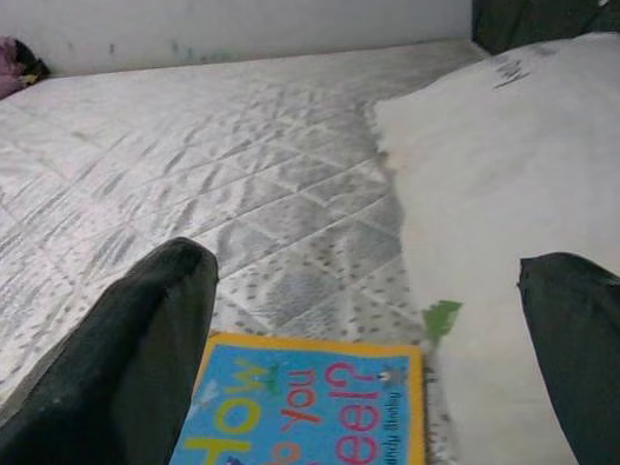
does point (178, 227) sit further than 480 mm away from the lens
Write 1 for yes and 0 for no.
1

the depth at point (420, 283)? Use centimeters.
Approximately 37 cm.

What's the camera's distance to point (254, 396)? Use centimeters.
Approximately 37 cm.

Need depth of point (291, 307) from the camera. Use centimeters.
Approximately 45 cm.

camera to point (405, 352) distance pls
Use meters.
Approximately 0.39 m.

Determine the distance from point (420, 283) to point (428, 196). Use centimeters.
Approximately 8 cm.

